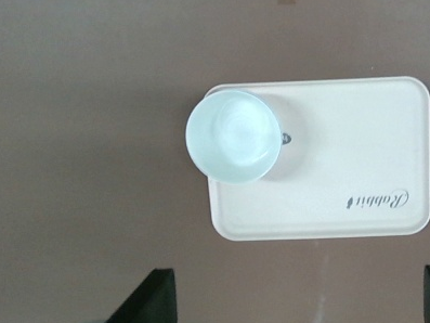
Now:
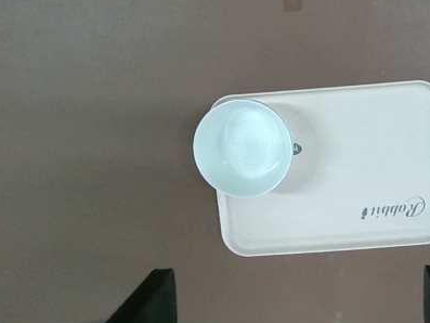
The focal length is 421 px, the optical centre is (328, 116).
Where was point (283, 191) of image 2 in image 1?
[272, 179]
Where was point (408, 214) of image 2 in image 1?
[392, 205]
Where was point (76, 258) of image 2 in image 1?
[70, 237]
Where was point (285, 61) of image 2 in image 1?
[277, 53]
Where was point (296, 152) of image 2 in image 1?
[285, 142]
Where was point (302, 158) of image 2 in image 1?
[291, 148]
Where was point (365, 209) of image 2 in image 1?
[351, 199]
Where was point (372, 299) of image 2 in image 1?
[354, 285]
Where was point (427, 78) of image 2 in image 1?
[415, 74]
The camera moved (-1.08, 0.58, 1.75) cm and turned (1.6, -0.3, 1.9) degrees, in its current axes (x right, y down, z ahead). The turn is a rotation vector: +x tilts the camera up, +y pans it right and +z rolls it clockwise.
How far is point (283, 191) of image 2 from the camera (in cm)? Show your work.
In image 1: (272, 179)
Lens distortion: small
Corrected for the turn = (272, 179) rotated by (-1.6, 0.3, -1.9) degrees = (276, 193)
Disparity in x = 276 - 283 = -7 px, too small to triangulate
Estimated depth ≈ 56.5 cm
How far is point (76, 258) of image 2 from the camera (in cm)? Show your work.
In image 1: (70, 237)
Lens distortion: small
Corrected for the turn = (70, 237) rotated by (-1.6, 0.3, -1.9) degrees = (75, 258)
Disparity in x = 75 - 76 = -1 px, too small to triangulate
Estimated depth ≈ 58.6 cm
